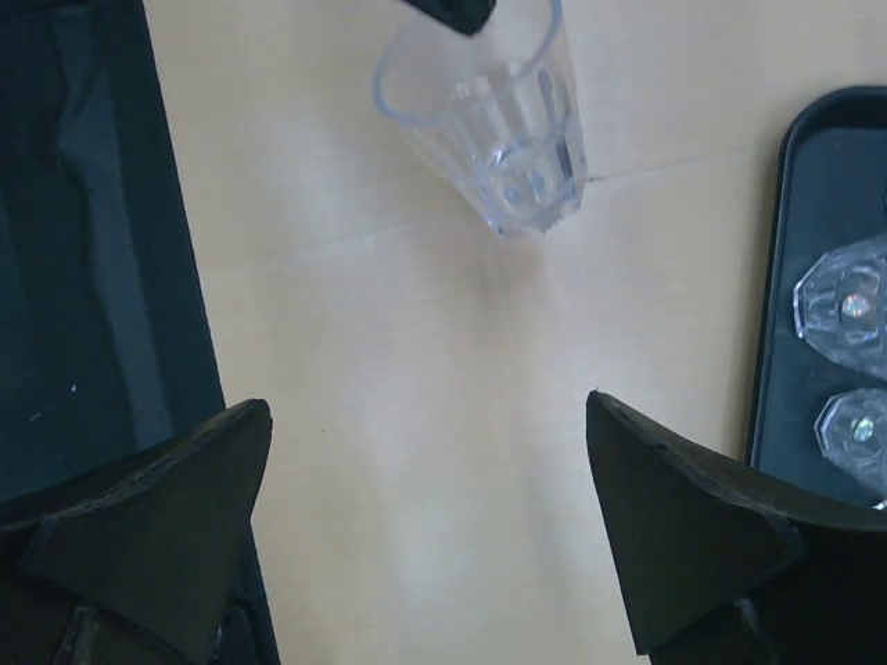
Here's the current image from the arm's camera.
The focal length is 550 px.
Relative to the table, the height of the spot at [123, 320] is 0.0 cm.
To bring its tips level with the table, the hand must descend 19.2 cm.
